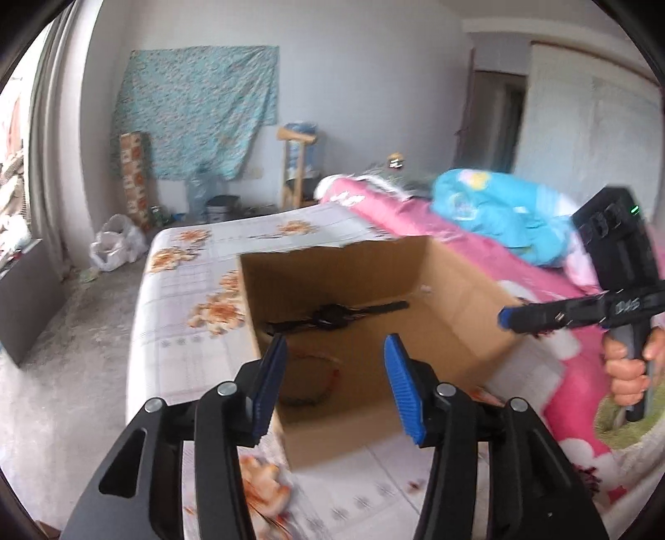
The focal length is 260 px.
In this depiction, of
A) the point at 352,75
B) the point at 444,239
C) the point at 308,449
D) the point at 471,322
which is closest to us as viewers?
the point at 308,449

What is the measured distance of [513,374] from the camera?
294mm

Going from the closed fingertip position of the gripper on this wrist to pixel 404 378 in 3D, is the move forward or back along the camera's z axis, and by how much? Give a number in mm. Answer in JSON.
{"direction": "back", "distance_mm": 45}

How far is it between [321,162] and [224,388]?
233.6cm

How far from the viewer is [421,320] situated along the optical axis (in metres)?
0.388

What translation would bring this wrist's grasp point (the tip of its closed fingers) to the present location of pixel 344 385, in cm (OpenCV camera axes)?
(1.4, 8.9, 15.4)

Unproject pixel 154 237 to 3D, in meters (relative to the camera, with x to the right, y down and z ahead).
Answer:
(-1.299, -0.311, 1.513)

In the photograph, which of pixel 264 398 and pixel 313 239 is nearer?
pixel 264 398

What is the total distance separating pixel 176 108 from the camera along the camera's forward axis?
4.382ft

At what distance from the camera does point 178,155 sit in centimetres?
155.7

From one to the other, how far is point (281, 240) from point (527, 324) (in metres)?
0.551

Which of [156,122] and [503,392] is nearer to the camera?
[503,392]

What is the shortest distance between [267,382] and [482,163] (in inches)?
141.09

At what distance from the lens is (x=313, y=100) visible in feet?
5.792

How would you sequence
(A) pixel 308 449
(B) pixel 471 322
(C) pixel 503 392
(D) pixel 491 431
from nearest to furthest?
(D) pixel 491 431
(A) pixel 308 449
(C) pixel 503 392
(B) pixel 471 322

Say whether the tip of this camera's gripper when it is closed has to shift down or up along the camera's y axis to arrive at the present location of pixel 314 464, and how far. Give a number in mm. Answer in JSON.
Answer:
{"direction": "down", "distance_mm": 139}

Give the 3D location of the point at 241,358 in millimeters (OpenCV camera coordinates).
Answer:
(-116, 100, 301)

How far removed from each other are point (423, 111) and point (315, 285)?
2.754m

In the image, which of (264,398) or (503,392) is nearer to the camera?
(264,398)

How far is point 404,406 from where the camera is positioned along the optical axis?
8.1 cm

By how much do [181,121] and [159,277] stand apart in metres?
1.770

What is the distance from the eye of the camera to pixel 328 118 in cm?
191.0

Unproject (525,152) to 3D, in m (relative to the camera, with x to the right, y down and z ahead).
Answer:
(2.151, -1.427, 1.988)

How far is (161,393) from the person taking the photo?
22.9 cm

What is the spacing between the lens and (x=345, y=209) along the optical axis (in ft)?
2.550

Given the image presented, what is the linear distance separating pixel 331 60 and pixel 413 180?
1.649 m

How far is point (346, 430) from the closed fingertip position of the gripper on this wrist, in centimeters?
8.2
